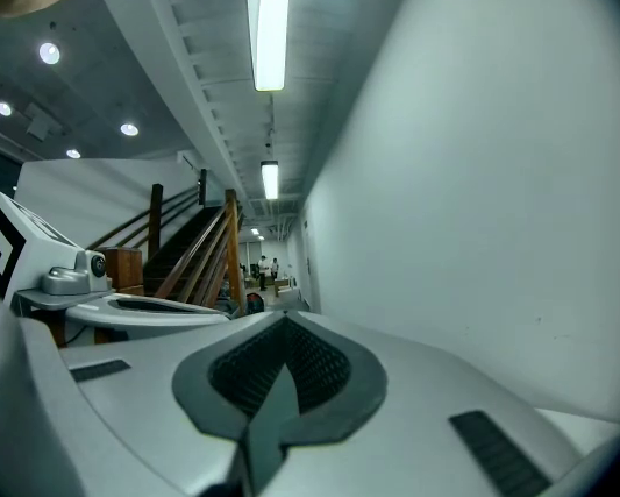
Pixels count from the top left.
Estimate the distance from the camera to the spot at pixel (190, 119).
=> 0.97 m
What's the camera depth reading for the spot at pixel (251, 309)?
=> 3.49 m
Which is the closer of the two, the spot at pixel (356, 135) or the spot at pixel (257, 182)?
=> the spot at pixel (356, 135)
Compute the depth of the spot at pixel (234, 239) in camera coordinates.
=> 2.45 m
What distance separates the spot at pixel (336, 115) from the camera?
=> 1.25 m
Find the distance between the spot at pixel (228, 155) and the camera.
=> 1.81 m
what's the real distance the spot at pixel (336, 115) to the spot at pixel (234, 239)
=> 2.08 m
